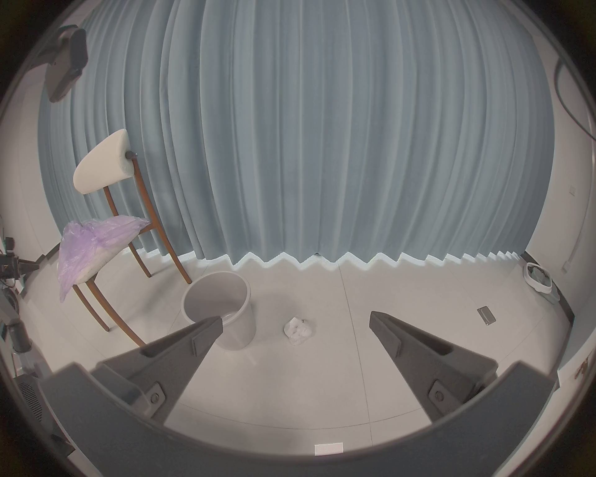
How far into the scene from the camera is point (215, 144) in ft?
1.850

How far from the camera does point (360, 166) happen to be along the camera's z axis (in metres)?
0.625

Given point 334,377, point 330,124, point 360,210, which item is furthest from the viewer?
point 360,210

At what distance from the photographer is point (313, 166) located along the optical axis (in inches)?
25.08

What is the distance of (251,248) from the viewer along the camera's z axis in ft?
3.028

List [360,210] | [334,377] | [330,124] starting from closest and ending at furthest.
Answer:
1. [334,377]
2. [330,124]
3. [360,210]

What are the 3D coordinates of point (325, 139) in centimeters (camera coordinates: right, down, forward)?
(11.7, -41.2, 59.2)

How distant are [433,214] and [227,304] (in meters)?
1.087

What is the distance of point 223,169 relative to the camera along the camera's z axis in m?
0.645

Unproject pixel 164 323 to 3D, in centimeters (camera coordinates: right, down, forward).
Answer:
(-60.4, 38.0, 54.4)

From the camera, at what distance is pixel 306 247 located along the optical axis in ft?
2.828

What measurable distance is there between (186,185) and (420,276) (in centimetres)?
128.0

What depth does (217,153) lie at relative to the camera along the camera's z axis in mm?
590

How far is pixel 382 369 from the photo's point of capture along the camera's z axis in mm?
417

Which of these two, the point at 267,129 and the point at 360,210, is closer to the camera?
the point at 267,129

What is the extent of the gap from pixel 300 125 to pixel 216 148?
36.1 centimetres

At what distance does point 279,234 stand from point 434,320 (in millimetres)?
874

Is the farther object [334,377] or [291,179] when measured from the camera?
[291,179]

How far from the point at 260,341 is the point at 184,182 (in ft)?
2.454

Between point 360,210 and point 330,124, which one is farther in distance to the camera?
point 360,210

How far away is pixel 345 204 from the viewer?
0.696 metres

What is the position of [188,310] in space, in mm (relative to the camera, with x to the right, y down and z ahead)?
(-310, 204, 383)

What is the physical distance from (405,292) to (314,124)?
0.856 metres
